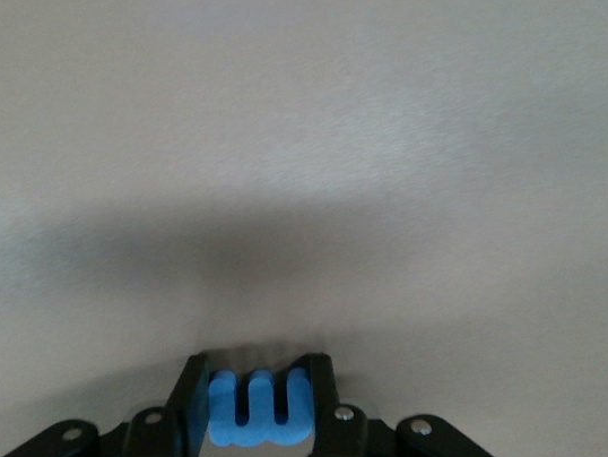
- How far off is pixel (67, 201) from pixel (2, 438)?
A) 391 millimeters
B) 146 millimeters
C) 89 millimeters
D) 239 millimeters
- C
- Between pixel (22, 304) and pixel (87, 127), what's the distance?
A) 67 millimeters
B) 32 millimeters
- A
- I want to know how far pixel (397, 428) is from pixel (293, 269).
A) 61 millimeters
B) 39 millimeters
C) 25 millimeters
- A
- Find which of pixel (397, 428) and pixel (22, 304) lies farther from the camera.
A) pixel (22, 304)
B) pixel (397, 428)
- A
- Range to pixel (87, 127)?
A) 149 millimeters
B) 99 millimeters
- A
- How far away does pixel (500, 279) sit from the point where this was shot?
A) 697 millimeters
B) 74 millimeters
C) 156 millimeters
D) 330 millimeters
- C
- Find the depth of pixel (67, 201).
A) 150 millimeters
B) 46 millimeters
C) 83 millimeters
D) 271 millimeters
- A
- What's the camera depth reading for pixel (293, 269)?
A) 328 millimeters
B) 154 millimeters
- B
